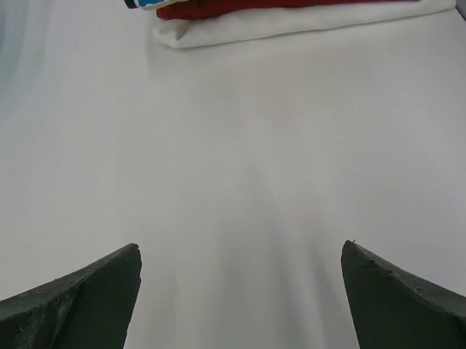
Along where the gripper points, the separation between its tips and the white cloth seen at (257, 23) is 9 inches.
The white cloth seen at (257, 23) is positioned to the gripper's right.
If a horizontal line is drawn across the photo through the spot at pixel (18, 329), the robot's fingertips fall above it.
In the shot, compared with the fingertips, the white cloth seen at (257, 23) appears higher.
